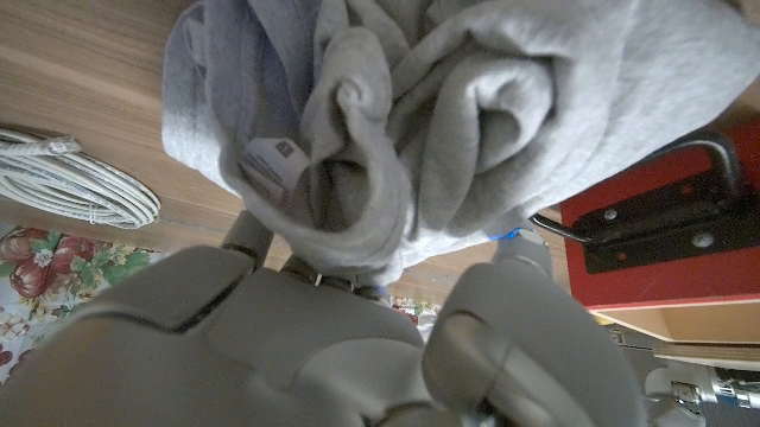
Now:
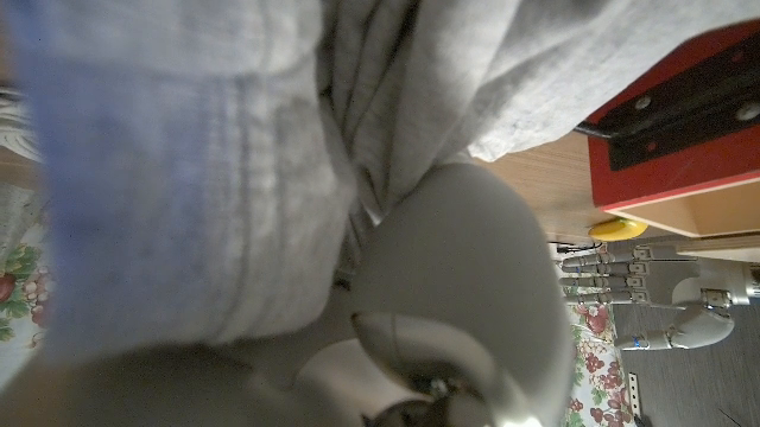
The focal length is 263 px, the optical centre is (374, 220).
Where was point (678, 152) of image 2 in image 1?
[646, 265]
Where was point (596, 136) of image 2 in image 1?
[572, 239]
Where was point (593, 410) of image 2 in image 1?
out of view
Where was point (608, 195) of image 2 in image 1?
[587, 296]
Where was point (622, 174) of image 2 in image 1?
[598, 278]
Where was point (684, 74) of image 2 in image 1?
[643, 196]
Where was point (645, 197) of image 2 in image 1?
[621, 304]
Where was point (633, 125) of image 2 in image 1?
[604, 233]
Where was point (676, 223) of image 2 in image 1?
[650, 327]
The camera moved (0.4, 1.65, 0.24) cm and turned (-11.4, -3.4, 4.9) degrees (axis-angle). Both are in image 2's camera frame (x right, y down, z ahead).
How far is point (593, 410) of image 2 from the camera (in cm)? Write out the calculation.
Match in image 1: out of view, so can't triangulate
Estimated depth: about 85.0 cm
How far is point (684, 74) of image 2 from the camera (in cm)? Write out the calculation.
Match in image 1: (643, 196)
Lens distortion: small, but non-square pixels can throw off triangulation
Estimated depth: about 16.1 cm
